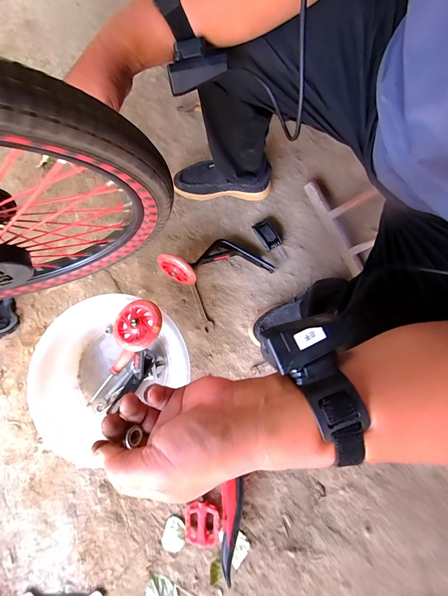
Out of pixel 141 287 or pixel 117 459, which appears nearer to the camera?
pixel 117 459

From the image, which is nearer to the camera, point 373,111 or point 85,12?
point 373,111

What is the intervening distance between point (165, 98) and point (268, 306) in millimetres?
688

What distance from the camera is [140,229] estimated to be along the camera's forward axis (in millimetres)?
450

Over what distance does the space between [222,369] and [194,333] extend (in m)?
0.113

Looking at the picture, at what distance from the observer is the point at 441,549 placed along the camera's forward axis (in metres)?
0.729

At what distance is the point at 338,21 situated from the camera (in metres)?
0.302

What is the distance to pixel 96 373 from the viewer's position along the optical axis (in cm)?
72.1

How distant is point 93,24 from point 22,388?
1183mm

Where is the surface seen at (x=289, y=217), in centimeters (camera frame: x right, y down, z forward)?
(17.9, -22.9, 78.0)

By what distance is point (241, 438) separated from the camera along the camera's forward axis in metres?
0.216

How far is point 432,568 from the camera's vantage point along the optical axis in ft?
2.409

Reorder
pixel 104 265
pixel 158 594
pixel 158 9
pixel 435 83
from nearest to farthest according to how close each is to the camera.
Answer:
pixel 435 83 → pixel 158 9 → pixel 104 265 → pixel 158 594

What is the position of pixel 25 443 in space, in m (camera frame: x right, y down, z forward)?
(-0.483, 0.346, 0.709)

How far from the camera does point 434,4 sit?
178 millimetres

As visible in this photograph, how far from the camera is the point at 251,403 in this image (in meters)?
0.234

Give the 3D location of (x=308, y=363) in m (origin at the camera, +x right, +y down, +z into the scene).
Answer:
(0.066, 0.049, 0.236)

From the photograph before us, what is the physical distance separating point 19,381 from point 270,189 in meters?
0.829

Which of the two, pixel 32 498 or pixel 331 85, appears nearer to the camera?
pixel 331 85

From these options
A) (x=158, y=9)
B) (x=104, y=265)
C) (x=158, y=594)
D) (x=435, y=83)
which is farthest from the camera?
(x=158, y=594)

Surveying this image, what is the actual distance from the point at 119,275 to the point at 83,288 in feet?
0.337

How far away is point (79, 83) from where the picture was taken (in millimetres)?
270

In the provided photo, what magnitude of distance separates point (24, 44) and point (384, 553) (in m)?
1.766
